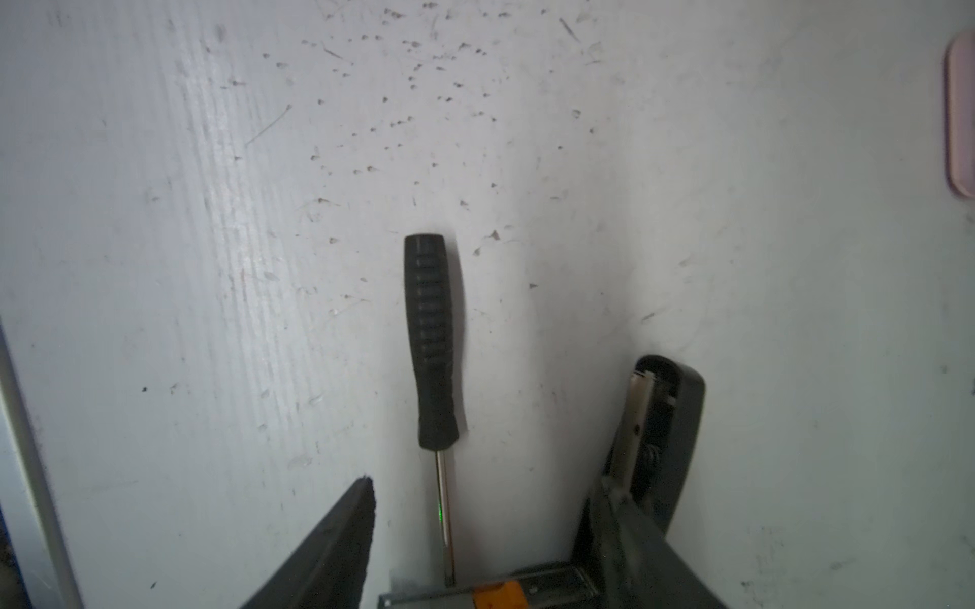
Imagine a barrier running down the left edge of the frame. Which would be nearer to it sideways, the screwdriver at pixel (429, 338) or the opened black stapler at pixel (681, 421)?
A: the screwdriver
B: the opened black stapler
A: the screwdriver
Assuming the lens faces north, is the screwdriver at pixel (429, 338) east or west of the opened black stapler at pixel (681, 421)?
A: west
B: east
A: west
